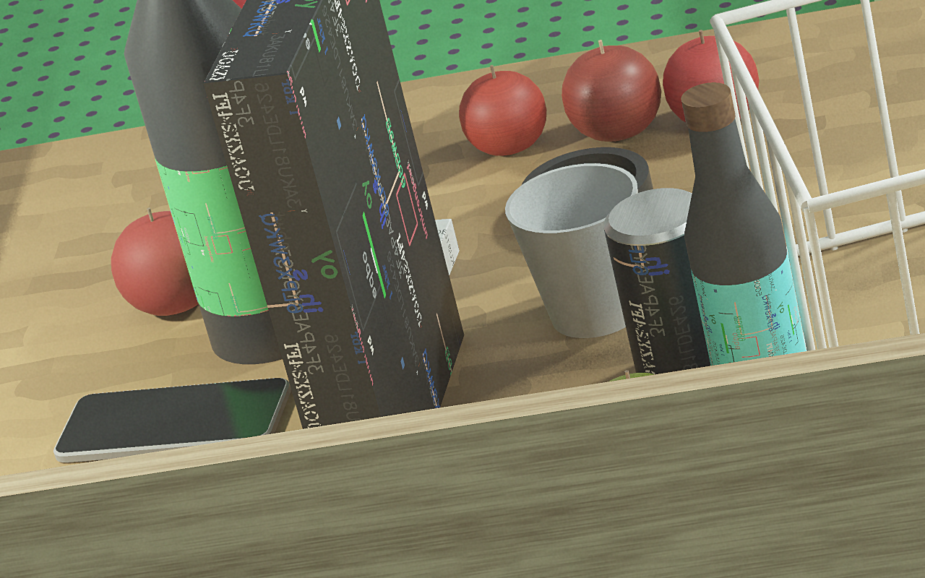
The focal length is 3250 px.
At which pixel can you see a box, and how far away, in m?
(336, 208), 1.961 m

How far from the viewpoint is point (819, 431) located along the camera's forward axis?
1.630 m

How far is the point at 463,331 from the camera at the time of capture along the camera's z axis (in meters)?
2.222

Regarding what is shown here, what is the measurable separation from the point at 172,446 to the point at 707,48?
1.665ft

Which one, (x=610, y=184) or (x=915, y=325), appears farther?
(x=610, y=184)

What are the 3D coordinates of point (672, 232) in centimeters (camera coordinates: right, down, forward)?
(13.1, -3.5, 203.2)

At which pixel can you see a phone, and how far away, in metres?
(170, 418), 2.190 metres

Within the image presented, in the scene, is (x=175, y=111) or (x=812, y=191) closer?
(x=175, y=111)

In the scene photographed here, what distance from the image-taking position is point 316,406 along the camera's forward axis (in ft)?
6.619

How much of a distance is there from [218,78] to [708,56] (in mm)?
556

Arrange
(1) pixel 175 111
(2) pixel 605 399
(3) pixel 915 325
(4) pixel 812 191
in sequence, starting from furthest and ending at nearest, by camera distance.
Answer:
(4) pixel 812 191, (1) pixel 175 111, (3) pixel 915 325, (2) pixel 605 399

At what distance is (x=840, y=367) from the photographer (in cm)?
161.0

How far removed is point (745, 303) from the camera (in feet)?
6.490

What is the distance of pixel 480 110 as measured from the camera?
239.3 centimetres

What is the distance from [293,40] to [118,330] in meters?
0.458

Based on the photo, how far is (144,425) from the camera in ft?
7.182

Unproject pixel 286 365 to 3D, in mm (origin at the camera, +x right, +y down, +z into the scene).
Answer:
(-109, 48, 2005)

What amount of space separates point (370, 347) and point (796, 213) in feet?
0.906

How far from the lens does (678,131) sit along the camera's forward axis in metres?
2.401
